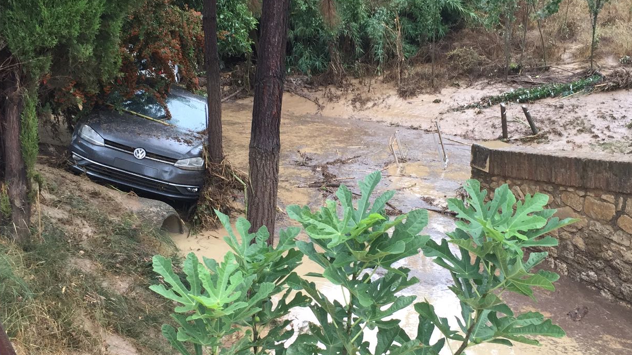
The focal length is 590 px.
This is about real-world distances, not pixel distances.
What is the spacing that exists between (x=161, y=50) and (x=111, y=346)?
5.45 metres

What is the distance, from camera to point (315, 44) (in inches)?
780

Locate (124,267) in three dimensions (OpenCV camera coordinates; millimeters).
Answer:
(-1601, 751, 4966)

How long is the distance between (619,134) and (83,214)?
1021 cm

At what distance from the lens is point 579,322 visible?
5.15 metres

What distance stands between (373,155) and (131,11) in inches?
289

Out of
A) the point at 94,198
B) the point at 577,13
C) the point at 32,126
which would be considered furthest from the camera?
the point at 577,13

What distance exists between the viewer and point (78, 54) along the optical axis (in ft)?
14.5

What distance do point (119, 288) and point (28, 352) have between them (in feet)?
5.16

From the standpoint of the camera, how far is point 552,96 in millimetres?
14635

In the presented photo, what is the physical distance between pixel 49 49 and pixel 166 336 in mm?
3368

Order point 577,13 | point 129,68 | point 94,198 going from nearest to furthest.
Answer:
point 94,198 < point 129,68 < point 577,13

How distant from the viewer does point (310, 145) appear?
12.9 meters

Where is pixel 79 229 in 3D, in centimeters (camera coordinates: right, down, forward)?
(-210, 47, 529)

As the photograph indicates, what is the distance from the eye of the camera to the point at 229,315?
1.57 meters

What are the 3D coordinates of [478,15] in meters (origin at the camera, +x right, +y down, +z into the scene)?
(5.48, -5.44, 19.80)

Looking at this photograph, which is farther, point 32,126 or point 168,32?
point 168,32

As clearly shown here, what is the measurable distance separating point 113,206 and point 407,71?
535 inches

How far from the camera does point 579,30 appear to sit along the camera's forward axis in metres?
18.0

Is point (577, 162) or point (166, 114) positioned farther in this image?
point (166, 114)

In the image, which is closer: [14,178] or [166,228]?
[14,178]

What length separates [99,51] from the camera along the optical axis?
4903 mm

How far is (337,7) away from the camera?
6346 mm
